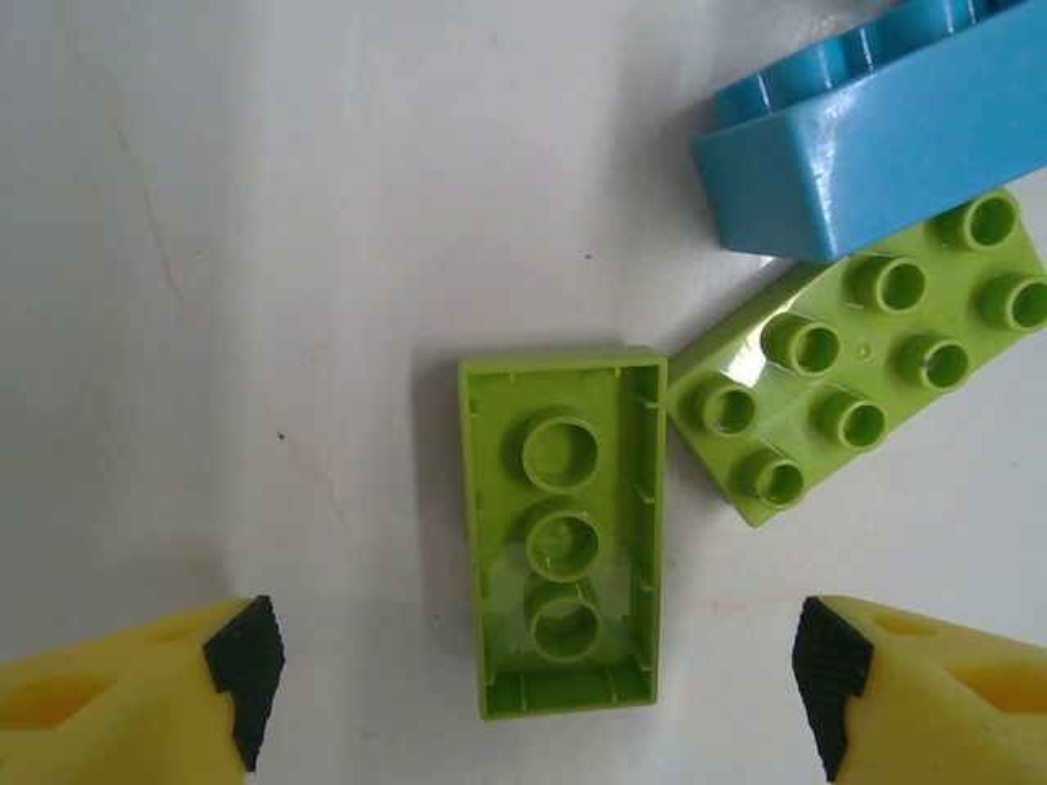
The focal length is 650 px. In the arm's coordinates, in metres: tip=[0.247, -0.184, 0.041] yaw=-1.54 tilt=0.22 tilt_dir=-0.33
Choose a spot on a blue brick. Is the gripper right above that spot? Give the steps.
Blue brick: pixel (867, 138)
Spot straight below the gripper: (526, 573)
Offset right in the picture ≈ 0.040 m
Offset up in the picture ≈ 0.066 m
Picture right, in the arm's axes = (cos(yaw), sin(yaw)) = (cos(-1.54), sin(-1.54)) = (0.031, -1.000)
Picture up, in the arm's axes = (-sin(yaw), cos(yaw)) = (1.000, 0.031)
Move = offset right × picture right + offset up × picture up = 0.040 × (0.031, -1.000) + 0.066 × (1.000, 0.031) = (0.067, -0.038) m
Target = tip + move = (0.247, -0.184) + (0.067, -0.038) = (0.314, -0.222) m
Length of the move = √(0.067² + (-0.038)²) = 0.077 m
Lined up (within 0.02 m)? 0.077 ≥ 0.02, so no
